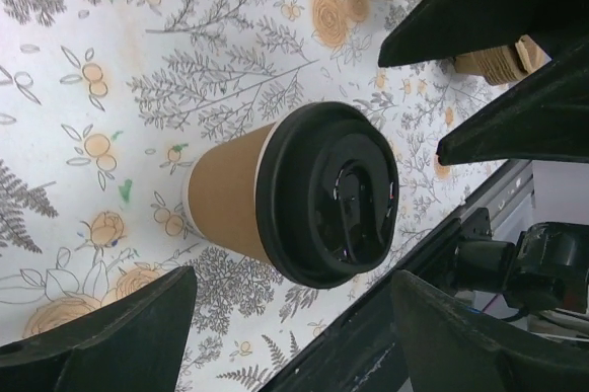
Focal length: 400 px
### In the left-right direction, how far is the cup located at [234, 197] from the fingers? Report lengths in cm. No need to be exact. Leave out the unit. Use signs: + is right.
-3

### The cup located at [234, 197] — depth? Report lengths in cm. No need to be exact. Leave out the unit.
18

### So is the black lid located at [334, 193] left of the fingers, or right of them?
right

